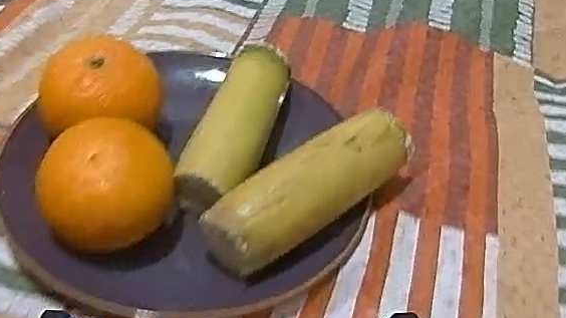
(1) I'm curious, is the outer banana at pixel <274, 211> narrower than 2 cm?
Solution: no
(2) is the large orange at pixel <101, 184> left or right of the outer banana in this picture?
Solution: left
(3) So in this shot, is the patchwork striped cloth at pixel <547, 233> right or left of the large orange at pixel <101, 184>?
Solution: right
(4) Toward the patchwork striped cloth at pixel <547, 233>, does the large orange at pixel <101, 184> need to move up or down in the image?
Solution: down
